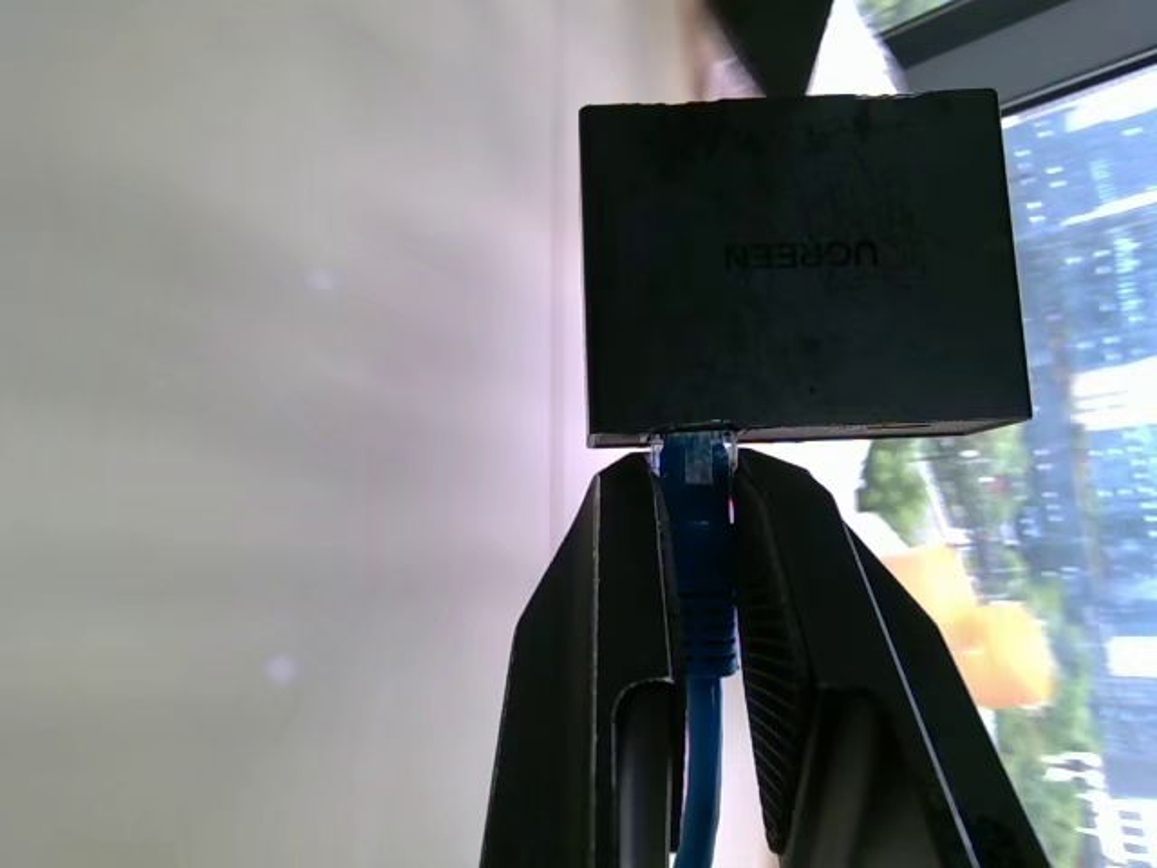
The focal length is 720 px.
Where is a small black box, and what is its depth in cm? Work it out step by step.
Location: (801, 263)
Endpoints: (586, 278), (1013, 260)
Span in pixels = sqrt((1013 - 586)**2 + (278 - 260)**2) = 427 px
Physical span ~ 5.8 cm
Distance = focal length * physical span / span in pixels = 720 * 5.8 / 427 = 9.8 cm
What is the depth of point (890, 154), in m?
0.097
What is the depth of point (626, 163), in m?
0.098
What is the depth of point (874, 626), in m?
0.064
